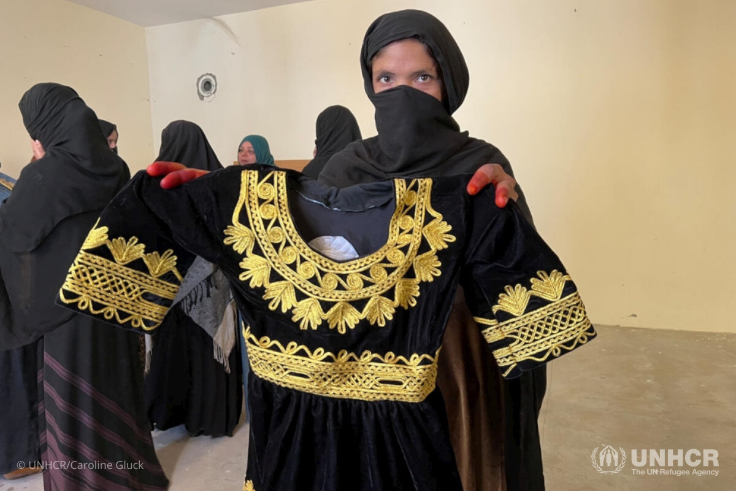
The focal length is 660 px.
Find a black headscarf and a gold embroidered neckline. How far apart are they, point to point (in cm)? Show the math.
Black headscarf: at (414, 115), depth ~ 144.7 cm
Gold embroidered neckline: at (330, 272), depth ~ 121.6 cm
Difference across the image ~ 37.8 cm
Depth difference = 144.7 - 121.6 = 23.1 cm
Total distance = sqrt(difference across the image**2 + depth difference**2) = sqrt(37.8**2 + 23.1**2) = 44.3 cm
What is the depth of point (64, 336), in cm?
216.1
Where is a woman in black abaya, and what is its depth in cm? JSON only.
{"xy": [187, 342], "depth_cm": 279.0}
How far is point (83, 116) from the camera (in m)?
2.160
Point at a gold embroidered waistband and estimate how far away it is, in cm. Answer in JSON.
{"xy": [343, 372], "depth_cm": 124.6}
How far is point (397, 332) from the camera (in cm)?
123.8
